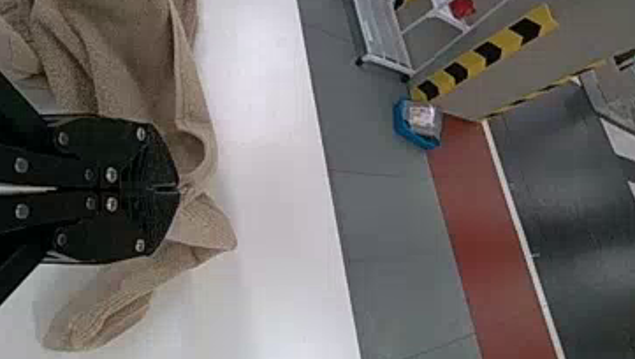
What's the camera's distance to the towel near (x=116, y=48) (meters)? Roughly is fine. 0.3 m
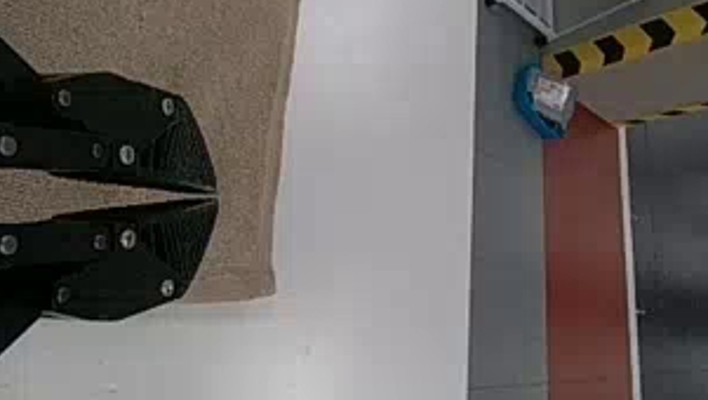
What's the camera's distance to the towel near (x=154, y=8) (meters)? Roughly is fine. 0.3 m
